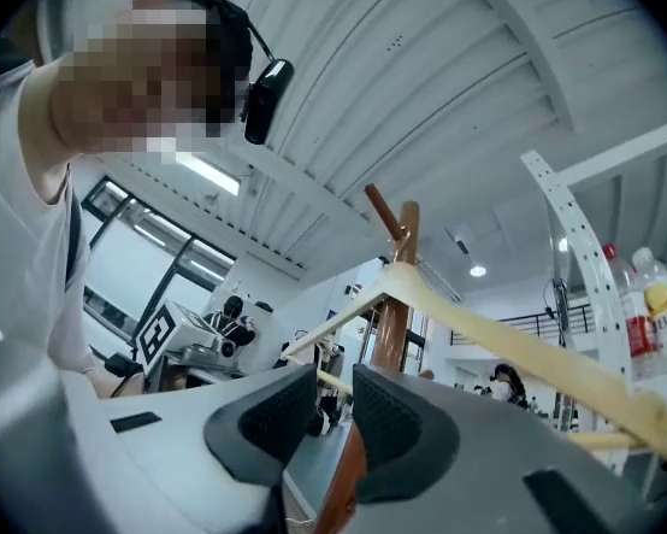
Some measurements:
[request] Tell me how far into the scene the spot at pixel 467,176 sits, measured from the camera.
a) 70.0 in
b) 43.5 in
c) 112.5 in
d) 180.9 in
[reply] b) 43.5 in
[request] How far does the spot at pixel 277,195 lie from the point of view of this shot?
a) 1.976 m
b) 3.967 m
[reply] a) 1.976 m
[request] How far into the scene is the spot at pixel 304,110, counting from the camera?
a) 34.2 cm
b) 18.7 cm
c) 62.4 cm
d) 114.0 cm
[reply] d) 114.0 cm
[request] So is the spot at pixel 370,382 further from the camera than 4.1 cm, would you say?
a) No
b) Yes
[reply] b) Yes
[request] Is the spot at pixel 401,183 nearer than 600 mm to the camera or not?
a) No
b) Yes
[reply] a) No
